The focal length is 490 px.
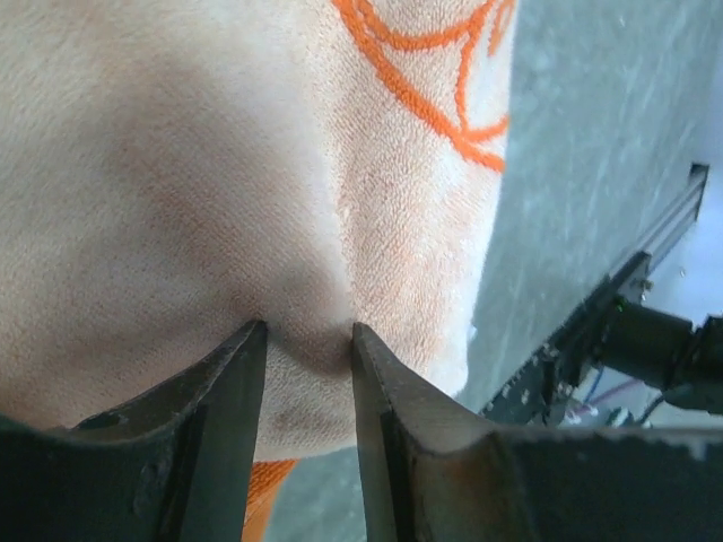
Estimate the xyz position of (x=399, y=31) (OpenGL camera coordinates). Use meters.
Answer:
(0.011, 0.074, -0.152)

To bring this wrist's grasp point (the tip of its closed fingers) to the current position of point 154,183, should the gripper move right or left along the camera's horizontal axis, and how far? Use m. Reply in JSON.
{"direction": "left", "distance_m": 0.033}

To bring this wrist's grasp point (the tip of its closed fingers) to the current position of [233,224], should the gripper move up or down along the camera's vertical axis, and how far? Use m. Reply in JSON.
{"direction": "up", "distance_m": 0.031}

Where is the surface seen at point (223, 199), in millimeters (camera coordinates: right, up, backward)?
(-35, 18, -122)

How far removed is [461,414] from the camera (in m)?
0.082

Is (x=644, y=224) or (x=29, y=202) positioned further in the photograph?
(x=644, y=224)

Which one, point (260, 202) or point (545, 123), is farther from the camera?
point (545, 123)

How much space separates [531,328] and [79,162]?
1.047 ft

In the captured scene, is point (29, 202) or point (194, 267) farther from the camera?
point (194, 267)

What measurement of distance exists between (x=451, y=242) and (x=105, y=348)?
0.415 feet

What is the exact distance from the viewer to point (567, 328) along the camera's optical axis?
16.02 inches

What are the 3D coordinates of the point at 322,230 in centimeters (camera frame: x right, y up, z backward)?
(-1.2, 1.2, -14.1)

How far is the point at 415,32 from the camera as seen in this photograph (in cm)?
15.6

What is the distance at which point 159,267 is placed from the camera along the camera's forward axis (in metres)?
0.121

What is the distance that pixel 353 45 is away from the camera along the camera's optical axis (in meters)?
0.144

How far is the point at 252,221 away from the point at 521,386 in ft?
0.988

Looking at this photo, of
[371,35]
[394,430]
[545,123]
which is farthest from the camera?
[545,123]

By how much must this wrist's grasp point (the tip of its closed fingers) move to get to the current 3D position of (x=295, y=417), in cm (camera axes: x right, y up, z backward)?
(-0.4, -2.7, -0.3)

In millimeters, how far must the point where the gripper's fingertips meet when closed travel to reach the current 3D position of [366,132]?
64

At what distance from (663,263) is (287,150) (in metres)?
0.591

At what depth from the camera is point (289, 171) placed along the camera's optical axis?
131 millimetres

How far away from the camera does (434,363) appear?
196 mm

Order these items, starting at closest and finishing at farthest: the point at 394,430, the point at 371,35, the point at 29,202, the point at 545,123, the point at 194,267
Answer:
the point at 394,430, the point at 29,202, the point at 194,267, the point at 371,35, the point at 545,123

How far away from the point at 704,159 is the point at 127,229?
685 mm

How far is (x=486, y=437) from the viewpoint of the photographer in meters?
0.034

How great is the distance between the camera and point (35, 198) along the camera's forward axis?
0.099 m

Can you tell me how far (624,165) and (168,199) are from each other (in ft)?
1.252
